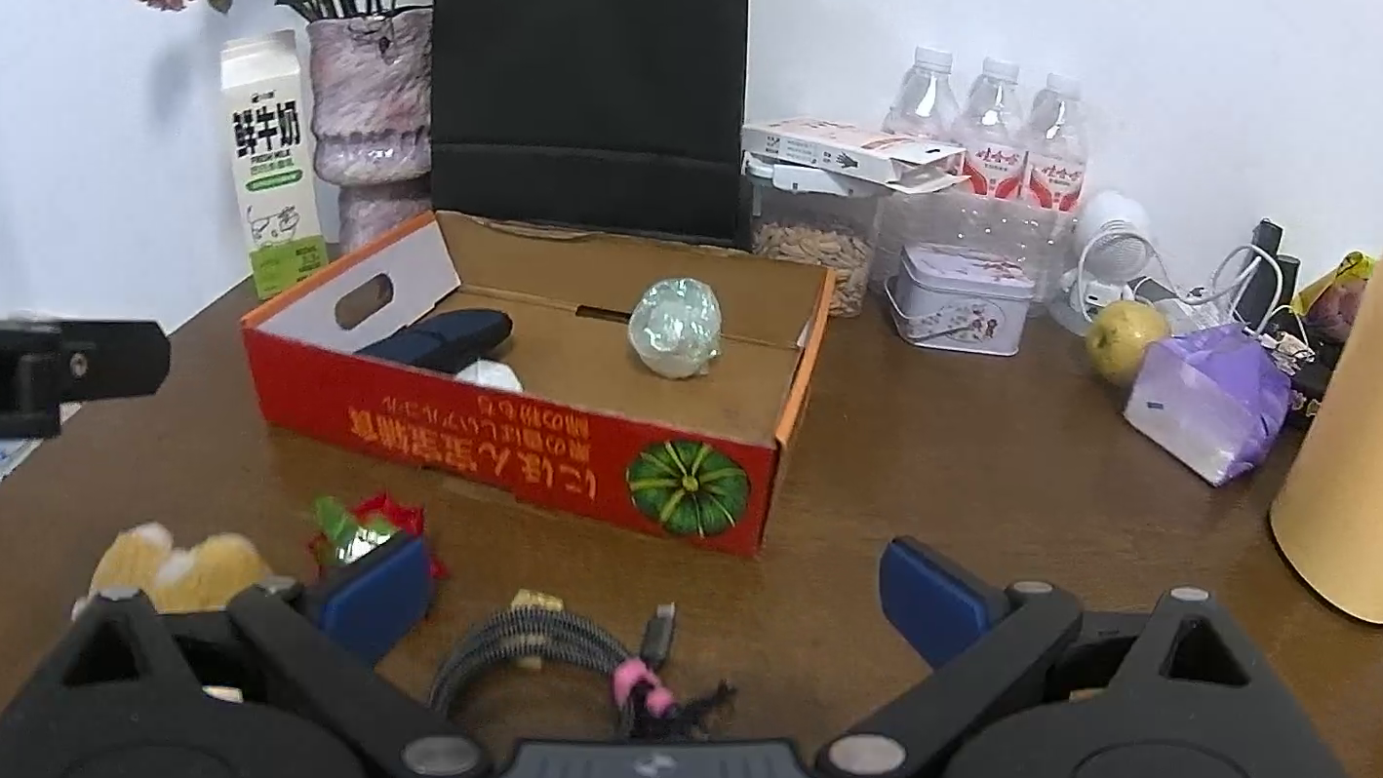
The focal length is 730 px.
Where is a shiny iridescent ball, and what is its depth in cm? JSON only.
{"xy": [678, 328], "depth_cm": 46.2}
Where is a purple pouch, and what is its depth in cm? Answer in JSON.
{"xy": [1212, 396], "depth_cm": 39.0}
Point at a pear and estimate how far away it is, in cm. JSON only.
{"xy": [1125, 337], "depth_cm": 47.7}
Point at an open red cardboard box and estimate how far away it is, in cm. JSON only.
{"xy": [500, 440], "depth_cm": 35.9}
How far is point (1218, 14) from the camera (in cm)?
47.5
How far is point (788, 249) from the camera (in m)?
0.568
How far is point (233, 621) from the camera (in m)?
0.076
